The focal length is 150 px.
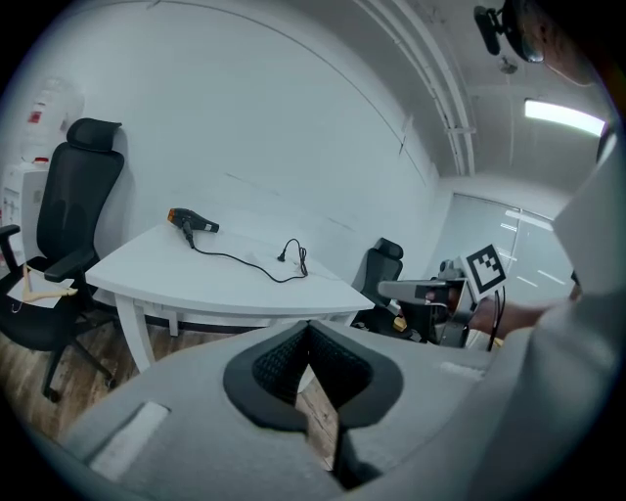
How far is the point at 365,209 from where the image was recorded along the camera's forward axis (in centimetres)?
125.0

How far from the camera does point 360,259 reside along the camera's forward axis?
1.425 metres

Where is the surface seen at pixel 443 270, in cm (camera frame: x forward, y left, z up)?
(20.0, -22.2, -3.7)

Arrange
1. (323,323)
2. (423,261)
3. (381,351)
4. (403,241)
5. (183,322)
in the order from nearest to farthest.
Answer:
(381,351) → (323,323) → (183,322) → (403,241) → (423,261)

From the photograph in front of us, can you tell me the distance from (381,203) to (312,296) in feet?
4.130

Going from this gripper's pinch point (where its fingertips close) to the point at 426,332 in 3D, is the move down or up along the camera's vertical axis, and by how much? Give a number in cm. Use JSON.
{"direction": "down", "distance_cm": 8.7}

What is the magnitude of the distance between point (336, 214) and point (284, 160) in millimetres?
543

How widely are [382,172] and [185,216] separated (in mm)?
1519

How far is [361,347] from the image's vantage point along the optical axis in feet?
0.206

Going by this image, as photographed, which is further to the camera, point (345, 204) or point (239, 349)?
point (345, 204)

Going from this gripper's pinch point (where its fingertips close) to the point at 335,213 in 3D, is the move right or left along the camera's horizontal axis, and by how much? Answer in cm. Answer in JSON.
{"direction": "right", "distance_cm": 17.4}

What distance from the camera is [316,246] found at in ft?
3.607

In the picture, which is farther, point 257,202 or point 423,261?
point 423,261

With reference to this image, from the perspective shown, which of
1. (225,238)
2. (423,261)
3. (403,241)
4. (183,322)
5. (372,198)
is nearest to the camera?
(225,238)

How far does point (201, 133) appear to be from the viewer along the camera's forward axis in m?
0.527

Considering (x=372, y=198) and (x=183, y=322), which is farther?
(x=372, y=198)

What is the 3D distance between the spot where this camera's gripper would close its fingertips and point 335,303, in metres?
0.404

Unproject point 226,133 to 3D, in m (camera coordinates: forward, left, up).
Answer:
(0.587, 0.445, 0.602)

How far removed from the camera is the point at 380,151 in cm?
113.9

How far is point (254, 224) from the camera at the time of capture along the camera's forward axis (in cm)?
82.7

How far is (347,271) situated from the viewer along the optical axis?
4.517 ft

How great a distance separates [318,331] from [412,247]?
2477mm

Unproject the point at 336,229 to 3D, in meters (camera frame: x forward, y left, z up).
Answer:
(1.153, -0.197, 0.155)

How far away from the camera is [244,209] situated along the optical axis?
77.1 centimetres

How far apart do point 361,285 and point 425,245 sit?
1.528m

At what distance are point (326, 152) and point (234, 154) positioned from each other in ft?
1.930

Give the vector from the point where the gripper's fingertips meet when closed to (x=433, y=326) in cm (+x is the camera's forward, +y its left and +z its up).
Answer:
(6.9, -18.5, -7.0)
